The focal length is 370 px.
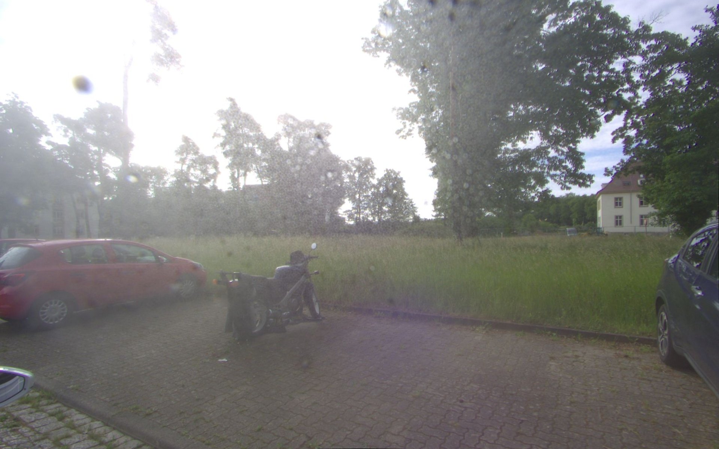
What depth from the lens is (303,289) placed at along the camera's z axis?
239 inches

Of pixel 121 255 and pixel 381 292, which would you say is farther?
pixel 121 255

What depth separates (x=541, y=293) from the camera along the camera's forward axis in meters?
6.11

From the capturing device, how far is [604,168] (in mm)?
42485

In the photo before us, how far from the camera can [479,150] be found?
66.2 ft

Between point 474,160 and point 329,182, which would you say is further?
point 329,182

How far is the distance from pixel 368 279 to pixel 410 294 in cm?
102

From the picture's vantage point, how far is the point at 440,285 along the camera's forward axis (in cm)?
679

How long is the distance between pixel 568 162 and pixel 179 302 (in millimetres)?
25388

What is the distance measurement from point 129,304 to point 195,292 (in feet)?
4.39

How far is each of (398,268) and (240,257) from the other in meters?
4.67

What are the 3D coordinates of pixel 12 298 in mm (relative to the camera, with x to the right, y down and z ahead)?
(-5549, 1026, 5878)

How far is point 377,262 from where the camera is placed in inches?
296

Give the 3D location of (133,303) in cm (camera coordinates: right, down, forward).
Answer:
(-514, 157, 834)

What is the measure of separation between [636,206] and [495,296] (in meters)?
89.4

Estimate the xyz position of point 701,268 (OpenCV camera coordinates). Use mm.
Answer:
(3300, 341, 3555)

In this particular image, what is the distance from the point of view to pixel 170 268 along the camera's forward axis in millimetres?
8095

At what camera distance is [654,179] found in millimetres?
43769

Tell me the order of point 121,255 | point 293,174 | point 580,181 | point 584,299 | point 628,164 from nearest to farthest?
point 584,299 < point 121,255 < point 580,181 < point 628,164 < point 293,174

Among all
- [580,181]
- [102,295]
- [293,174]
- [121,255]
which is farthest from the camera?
[293,174]

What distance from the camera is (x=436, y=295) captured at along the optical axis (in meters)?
6.83

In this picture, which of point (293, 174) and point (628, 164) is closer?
point (628, 164)

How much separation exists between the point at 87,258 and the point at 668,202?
45.3 m
